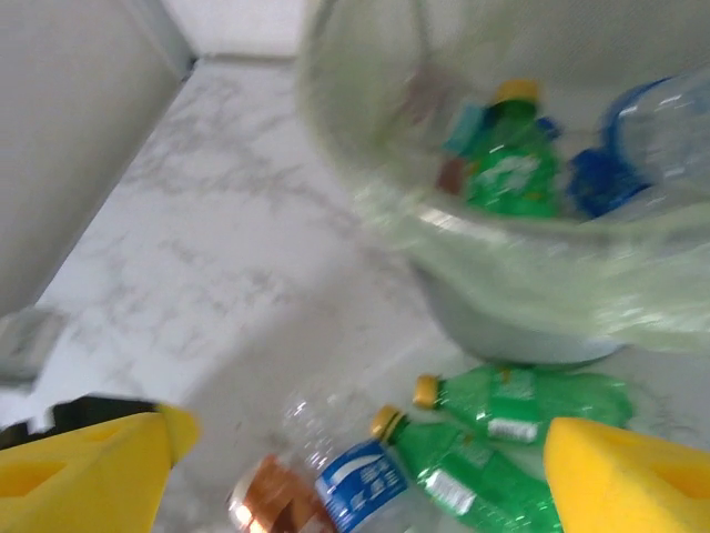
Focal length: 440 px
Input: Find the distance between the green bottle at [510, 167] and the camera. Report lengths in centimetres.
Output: 27.1 centimetres.
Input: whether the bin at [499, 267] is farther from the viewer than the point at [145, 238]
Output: No.
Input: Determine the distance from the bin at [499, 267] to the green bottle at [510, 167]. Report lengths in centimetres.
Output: 13.4 centimetres.
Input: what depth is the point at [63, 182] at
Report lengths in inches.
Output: 25.8 inches.
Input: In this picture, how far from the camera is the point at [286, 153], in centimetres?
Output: 59.0 centimetres.
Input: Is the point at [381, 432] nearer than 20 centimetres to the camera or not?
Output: No.
